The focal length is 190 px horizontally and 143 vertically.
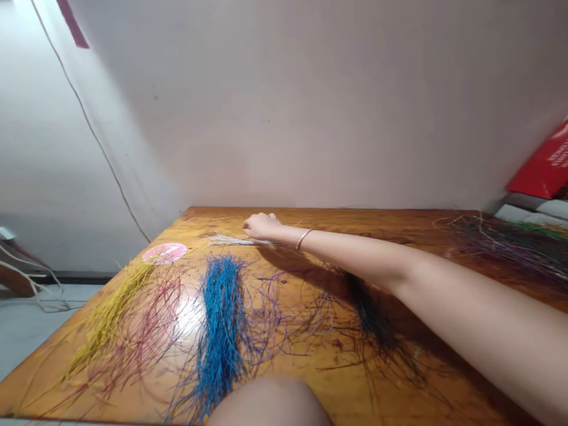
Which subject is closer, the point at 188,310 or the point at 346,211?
the point at 188,310

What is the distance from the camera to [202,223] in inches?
25.19

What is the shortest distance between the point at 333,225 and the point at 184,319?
1.753ft

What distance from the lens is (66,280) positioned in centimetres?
111.5

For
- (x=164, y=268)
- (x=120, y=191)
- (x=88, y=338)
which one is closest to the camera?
(x=88, y=338)

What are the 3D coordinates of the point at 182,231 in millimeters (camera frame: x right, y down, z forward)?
(-332, 80, 579)

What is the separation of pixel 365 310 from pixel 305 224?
0.378 m

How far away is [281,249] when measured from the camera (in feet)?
1.671

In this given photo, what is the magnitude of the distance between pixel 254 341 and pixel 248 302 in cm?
8.0

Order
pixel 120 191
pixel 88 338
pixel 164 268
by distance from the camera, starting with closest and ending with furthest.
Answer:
pixel 88 338, pixel 164 268, pixel 120 191

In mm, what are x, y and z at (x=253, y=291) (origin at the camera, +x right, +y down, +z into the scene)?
(-63, 215, 375)

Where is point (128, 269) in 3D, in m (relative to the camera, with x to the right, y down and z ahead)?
(-0.362, 0.175, 0.396)

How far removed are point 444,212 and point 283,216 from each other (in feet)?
2.045

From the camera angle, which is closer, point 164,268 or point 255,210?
point 164,268

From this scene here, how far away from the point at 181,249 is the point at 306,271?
0.343 m

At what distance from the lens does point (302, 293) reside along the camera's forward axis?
14.93 inches

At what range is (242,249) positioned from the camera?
501 mm

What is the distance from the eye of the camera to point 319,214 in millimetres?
757

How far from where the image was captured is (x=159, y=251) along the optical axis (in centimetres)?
47.6

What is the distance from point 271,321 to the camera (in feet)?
1.045

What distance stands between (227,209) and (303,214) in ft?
1.040

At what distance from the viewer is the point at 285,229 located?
374 mm

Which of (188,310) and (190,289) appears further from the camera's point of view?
(190,289)
